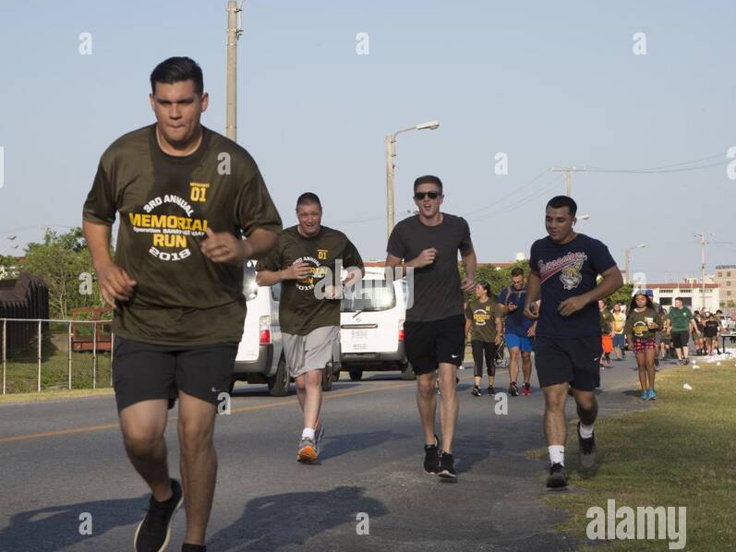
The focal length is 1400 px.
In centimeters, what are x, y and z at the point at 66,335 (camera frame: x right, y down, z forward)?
(-1084, 214, 5017)

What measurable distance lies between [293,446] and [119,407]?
658cm

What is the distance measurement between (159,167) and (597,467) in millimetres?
6060

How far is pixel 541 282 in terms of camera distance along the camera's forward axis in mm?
10290

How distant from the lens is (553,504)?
8870 mm

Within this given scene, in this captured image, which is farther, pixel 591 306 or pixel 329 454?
pixel 329 454

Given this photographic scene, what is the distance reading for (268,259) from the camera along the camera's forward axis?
11.0 m

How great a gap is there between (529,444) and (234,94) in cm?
1549

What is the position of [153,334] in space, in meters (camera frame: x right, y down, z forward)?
(-0.88, 0.24, 5.72)

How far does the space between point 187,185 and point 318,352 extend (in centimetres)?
560

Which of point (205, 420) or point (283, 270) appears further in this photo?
point (283, 270)

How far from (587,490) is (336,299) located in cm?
291

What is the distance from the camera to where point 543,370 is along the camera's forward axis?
10.1 meters

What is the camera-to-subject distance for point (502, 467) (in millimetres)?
11095

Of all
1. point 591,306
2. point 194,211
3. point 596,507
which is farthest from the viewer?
point 591,306

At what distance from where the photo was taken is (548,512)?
8495 millimetres

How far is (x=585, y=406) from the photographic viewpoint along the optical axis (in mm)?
10234

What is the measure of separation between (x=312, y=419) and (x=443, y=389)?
1.26 meters

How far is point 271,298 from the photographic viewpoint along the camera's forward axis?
2169 cm

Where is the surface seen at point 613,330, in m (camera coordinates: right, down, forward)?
(8.51, 1.91, 48.49)

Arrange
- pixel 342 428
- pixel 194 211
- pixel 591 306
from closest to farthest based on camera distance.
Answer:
pixel 194 211, pixel 591 306, pixel 342 428

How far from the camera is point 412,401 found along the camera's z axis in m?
19.5

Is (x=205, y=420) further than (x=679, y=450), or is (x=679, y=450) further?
(x=679, y=450)
